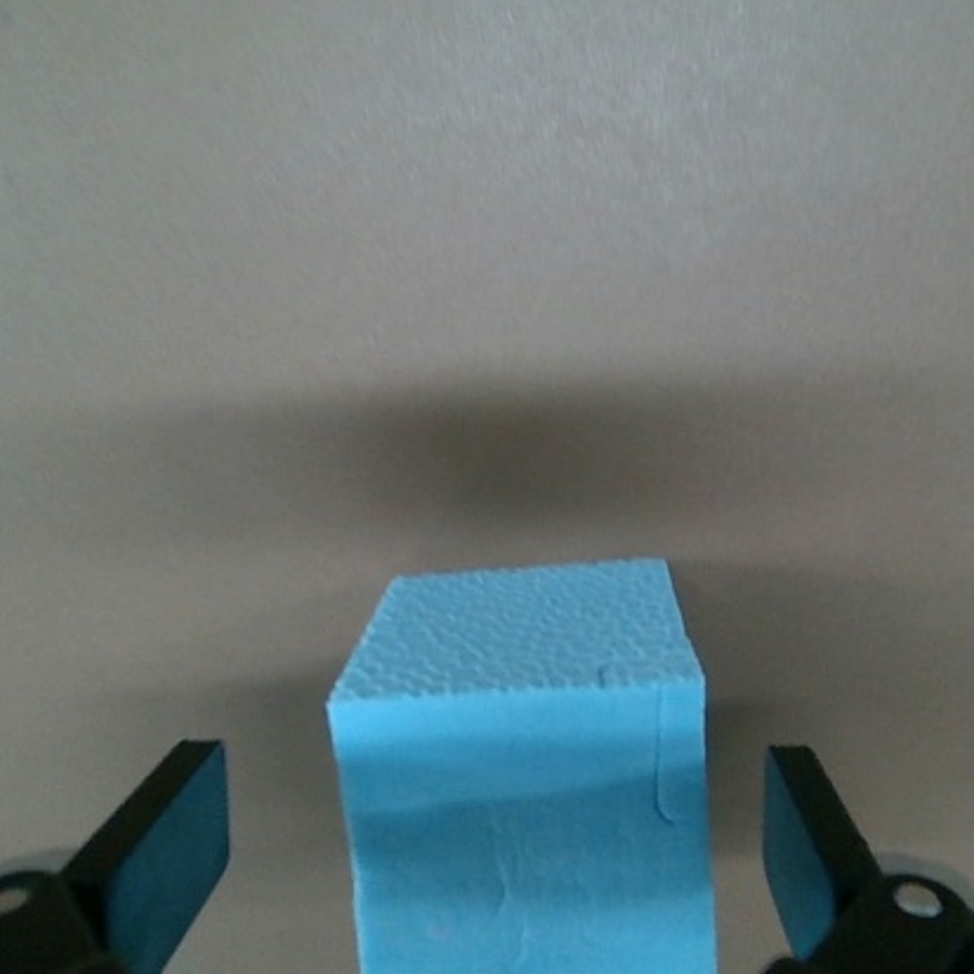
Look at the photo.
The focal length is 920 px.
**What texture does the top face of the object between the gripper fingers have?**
Bumpy, pebbled texture

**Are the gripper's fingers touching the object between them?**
No, there are gaps

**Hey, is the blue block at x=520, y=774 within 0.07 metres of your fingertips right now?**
Yep

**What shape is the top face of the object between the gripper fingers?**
Four-sided, roughly square

